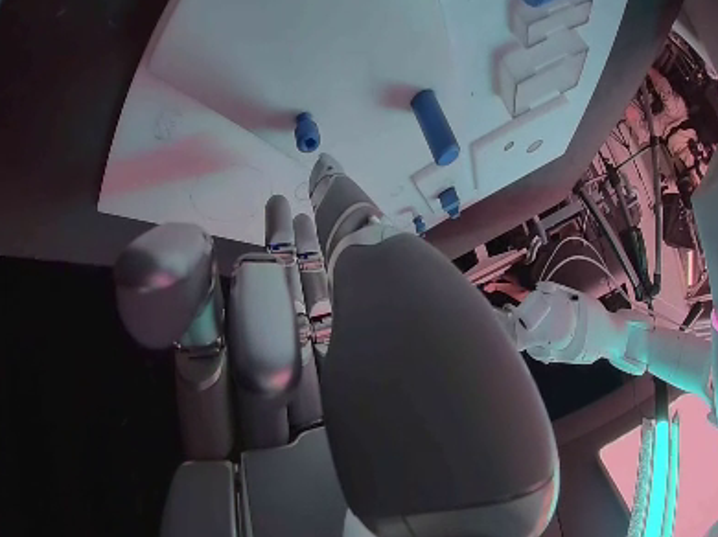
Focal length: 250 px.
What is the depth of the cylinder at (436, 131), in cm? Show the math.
Actual span ≈ 4.1 cm
Edge pixels: (421, 93), (450, 163)
Span in the image = √((450 - 421)² + (163 - 93)²) = 76 px
Depth = focal length · actual span / span in the image = 250 · 4.1 / 76 = 13.5 cm
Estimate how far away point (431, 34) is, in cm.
10.9
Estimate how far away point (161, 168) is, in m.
0.117
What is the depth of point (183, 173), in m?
0.130
